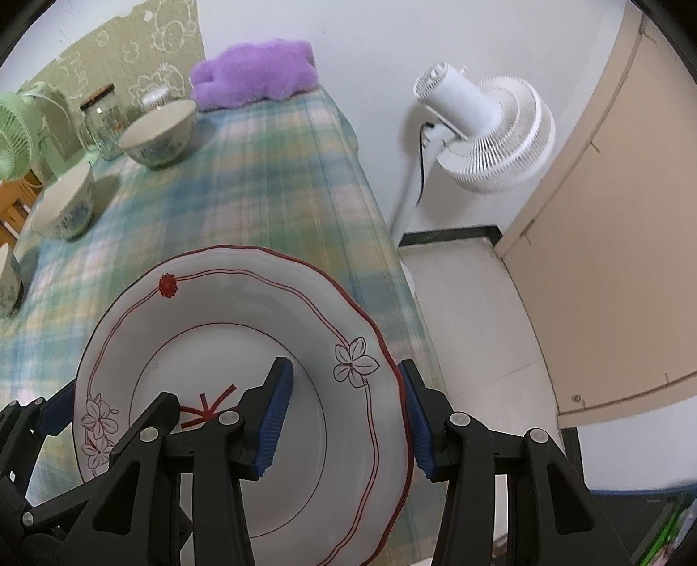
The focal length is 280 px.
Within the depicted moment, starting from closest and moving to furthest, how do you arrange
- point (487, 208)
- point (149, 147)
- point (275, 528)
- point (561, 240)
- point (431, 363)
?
point (275, 528), point (431, 363), point (149, 147), point (561, 240), point (487, 208)

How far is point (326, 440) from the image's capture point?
106mm

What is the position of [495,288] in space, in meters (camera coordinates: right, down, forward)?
(0.650, 0.019, 1.094)

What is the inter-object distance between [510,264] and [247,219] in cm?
119.3

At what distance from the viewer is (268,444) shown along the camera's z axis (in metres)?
0.07

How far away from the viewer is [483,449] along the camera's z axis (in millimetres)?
59

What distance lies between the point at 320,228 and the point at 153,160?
25.4 centimetres

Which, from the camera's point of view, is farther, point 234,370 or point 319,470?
point 234,370

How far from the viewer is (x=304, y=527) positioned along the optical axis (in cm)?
8.1

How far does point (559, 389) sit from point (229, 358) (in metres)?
1.26

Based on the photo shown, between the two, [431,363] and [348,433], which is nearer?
[348,433]

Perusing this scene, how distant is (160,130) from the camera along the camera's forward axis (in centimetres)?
29.7

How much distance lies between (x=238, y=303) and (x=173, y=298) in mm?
39

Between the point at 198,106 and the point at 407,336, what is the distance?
1.641 ft

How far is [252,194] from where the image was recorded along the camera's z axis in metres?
0.28

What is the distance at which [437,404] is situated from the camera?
0.269 ft

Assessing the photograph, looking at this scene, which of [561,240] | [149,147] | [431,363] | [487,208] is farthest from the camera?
[487,208]

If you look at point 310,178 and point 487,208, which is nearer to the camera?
point 310,178

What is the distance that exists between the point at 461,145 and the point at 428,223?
0.58 meters

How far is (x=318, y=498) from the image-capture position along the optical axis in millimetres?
91

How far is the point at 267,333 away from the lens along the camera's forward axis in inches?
5.06

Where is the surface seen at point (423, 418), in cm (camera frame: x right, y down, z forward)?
(2.4, 4.2, 7.7)

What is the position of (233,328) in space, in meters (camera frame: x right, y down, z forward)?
(-0.059, 0.023, 0.131)
